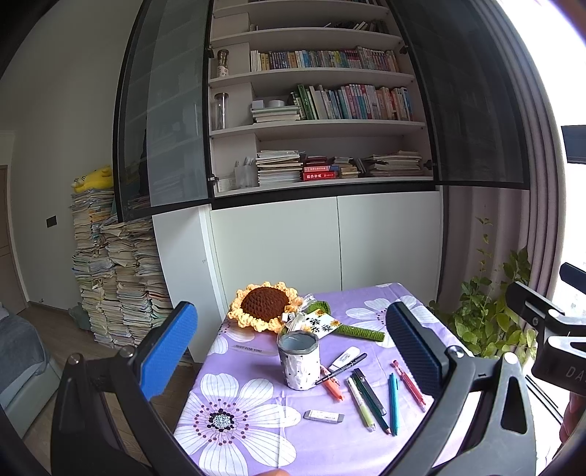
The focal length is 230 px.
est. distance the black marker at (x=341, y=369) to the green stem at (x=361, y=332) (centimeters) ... 12.5
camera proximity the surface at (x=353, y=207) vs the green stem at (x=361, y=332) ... green stem at (x=361, y=332)
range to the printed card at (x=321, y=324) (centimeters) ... 50.9
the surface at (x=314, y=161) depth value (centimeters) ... 100.2
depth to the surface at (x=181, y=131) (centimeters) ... 63.4
